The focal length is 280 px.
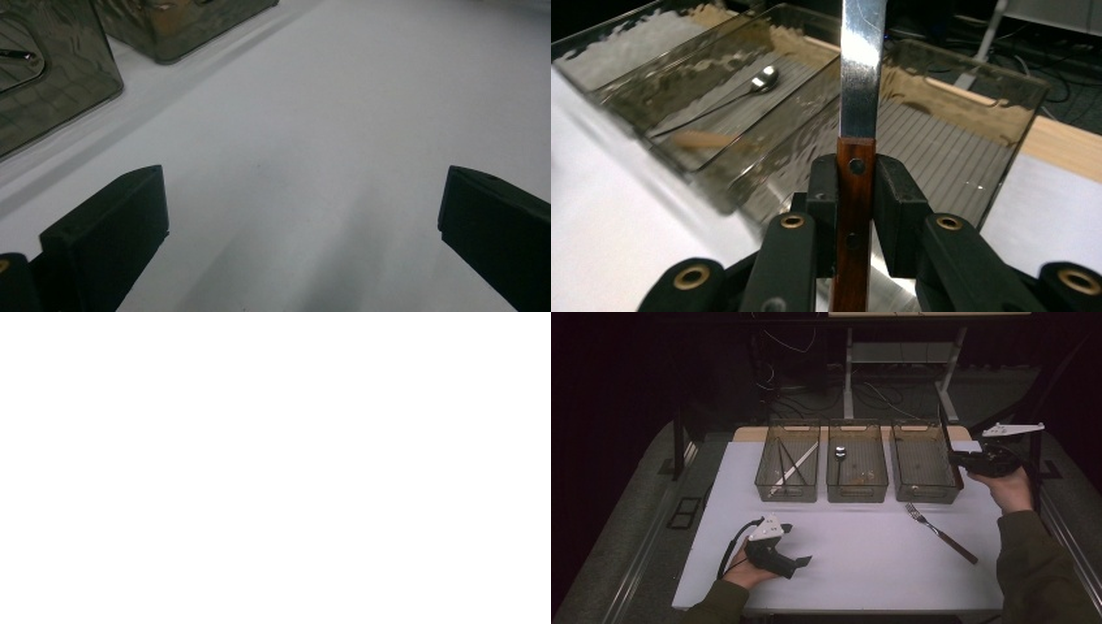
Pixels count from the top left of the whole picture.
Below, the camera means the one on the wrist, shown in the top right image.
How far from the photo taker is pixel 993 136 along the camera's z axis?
1.013 feet

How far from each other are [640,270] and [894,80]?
0.33 m

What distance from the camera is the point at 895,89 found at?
35.6 centimetres

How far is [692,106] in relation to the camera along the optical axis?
1.249ft

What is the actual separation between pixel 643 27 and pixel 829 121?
0.38 m

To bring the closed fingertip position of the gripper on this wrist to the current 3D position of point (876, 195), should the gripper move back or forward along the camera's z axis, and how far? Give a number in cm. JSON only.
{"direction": "back", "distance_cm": 2.3}

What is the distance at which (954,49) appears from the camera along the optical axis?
5.068 feet

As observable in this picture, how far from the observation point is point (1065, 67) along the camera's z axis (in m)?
1.37

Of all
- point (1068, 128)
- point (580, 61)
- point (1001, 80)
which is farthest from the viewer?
point (580, 61)

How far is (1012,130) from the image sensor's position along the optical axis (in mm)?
296

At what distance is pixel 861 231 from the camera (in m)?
0.09

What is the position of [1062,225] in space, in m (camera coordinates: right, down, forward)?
(0.206, 0.061, 0.244)

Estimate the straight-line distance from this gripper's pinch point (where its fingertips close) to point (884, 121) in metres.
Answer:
0.24

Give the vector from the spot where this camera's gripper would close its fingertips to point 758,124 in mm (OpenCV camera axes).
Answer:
(-68, -34, 134)

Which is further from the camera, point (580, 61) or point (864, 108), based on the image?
point (580, 61)

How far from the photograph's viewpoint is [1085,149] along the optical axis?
29.3 cm

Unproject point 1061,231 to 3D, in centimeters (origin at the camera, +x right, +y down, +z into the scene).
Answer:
(20.2, 6.6, 24.1)

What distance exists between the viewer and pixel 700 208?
28.3 centimetres

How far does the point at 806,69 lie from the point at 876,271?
0.980 ft

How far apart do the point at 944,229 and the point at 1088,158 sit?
1.066 ft

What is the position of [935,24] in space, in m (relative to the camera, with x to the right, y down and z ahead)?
(0.565, -0.686, 1.461)

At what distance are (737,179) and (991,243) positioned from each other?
21.6 centimetres

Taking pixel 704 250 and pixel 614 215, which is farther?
pixel 614 215

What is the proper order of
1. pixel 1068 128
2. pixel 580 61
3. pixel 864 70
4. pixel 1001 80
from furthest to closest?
pixel 580 61 > pixel 1068 128 > pixel 1001 80 > pixel 864 70

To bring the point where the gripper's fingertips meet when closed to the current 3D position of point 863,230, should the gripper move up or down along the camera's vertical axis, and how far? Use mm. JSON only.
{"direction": "down", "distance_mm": 17}

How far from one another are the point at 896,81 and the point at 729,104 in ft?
0.72

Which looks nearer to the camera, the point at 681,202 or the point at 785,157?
the point at 785,157
